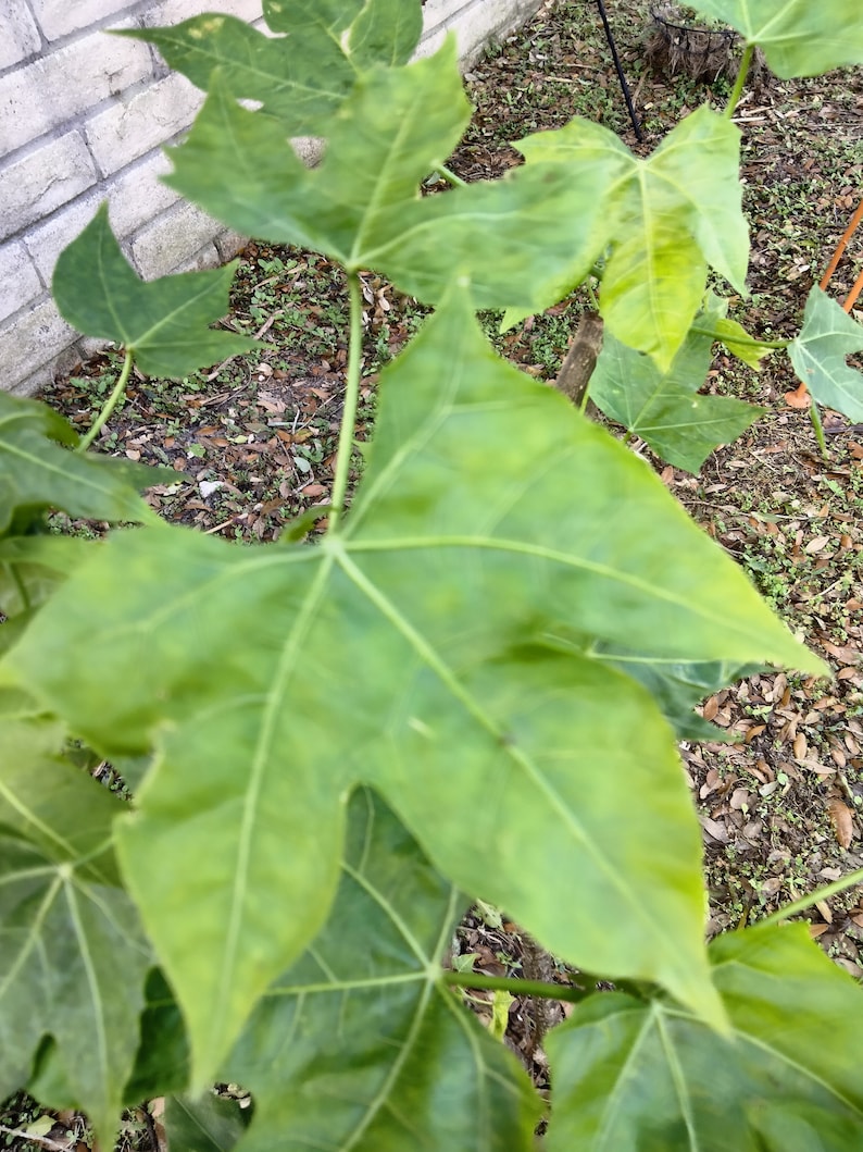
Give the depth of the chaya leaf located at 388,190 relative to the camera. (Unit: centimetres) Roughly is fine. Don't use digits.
Forty-nine centimetres
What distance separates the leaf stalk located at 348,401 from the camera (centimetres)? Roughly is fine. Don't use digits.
Forty-nine centimetres
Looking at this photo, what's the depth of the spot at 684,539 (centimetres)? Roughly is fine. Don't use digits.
Forty-two centimetres
